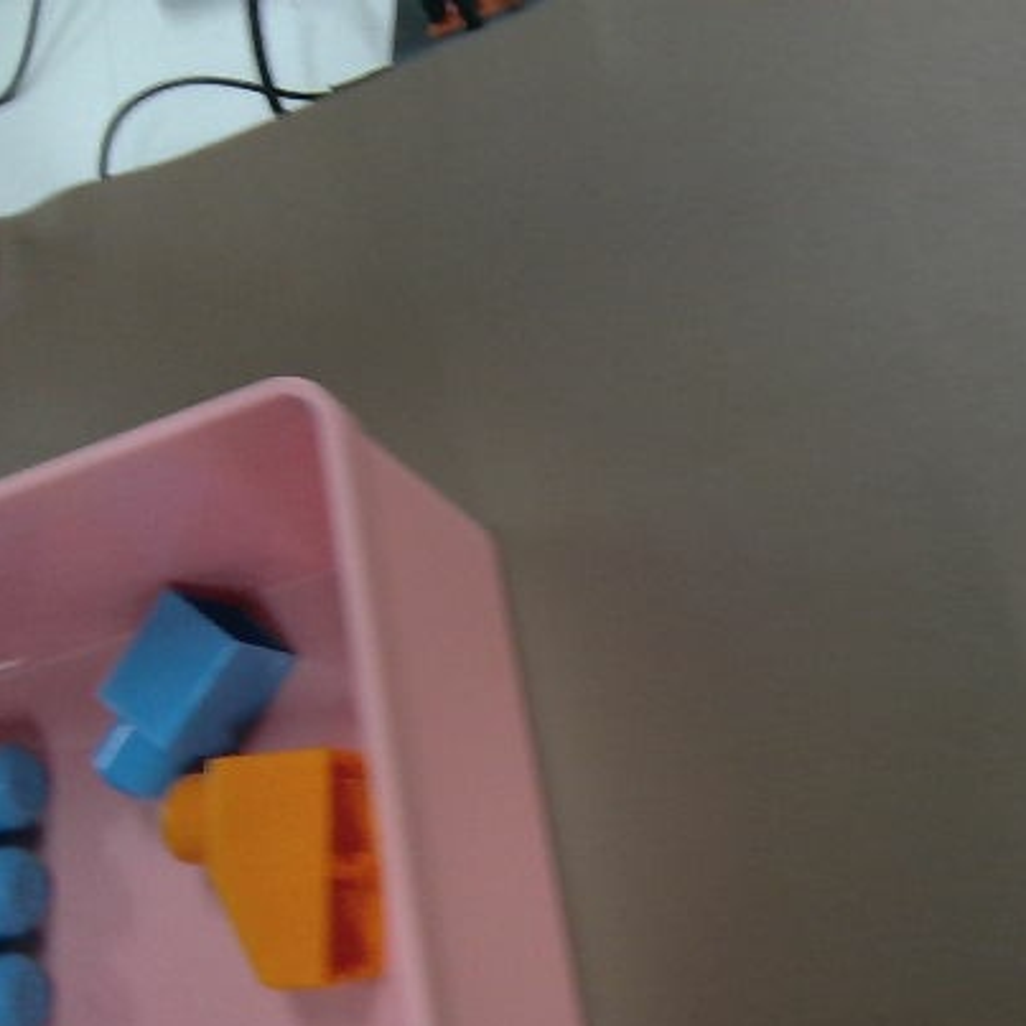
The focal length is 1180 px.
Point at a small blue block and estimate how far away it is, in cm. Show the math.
Location: (204, 668)
Edges: (126, 790), (238, 611)
Apparent size = sqrt((238 - 126)**2 + (790 - 611)**2) = 211 px
Actual size ~ 6.0 cm
Depth = focal length * actual size / apparent size = 1180 * 6.0 / 211 = 33.6 cm
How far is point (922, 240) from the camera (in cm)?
33.2
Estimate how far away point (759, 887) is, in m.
0.315
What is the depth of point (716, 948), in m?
0.316
